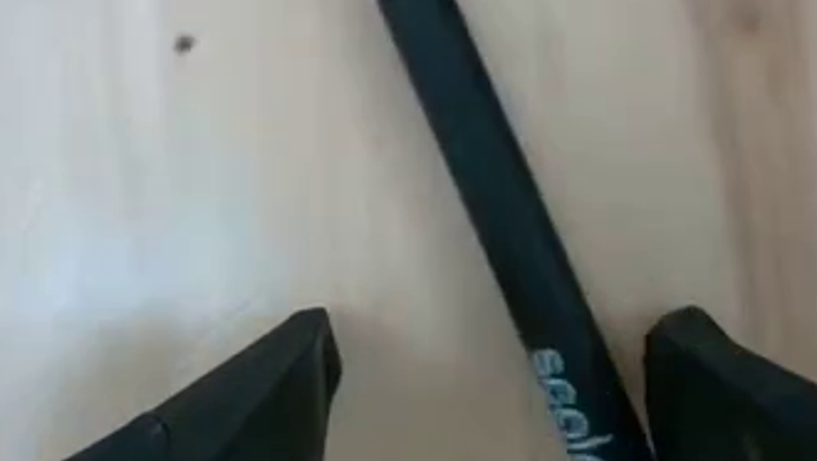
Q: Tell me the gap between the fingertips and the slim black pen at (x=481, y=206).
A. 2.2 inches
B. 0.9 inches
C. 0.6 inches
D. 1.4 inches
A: D
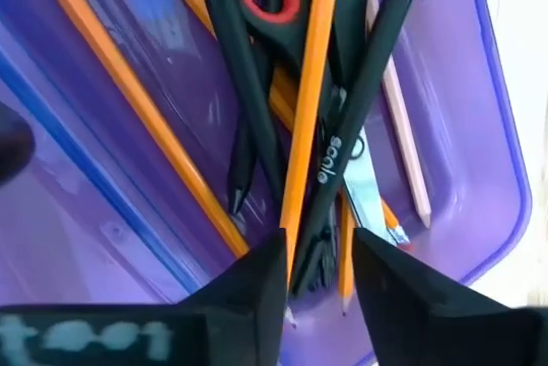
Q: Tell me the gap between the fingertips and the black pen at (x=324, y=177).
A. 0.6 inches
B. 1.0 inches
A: B
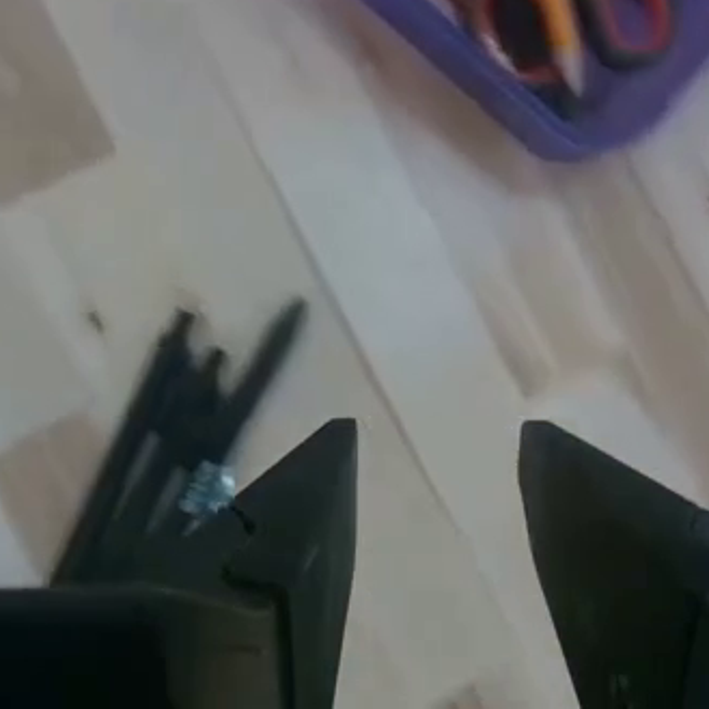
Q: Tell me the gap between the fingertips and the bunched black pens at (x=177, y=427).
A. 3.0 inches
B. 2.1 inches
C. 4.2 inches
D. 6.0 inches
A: D
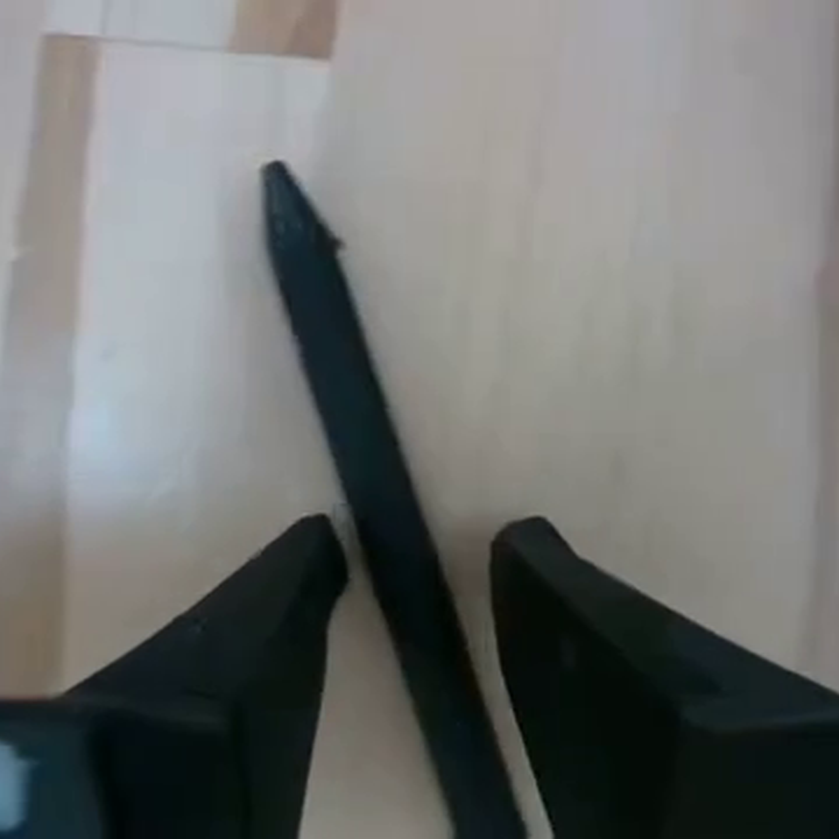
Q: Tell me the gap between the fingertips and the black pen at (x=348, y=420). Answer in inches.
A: 0.9 inches.
